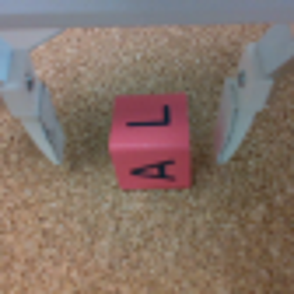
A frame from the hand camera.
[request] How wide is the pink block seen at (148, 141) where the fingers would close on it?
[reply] ~3.6 centimeters.
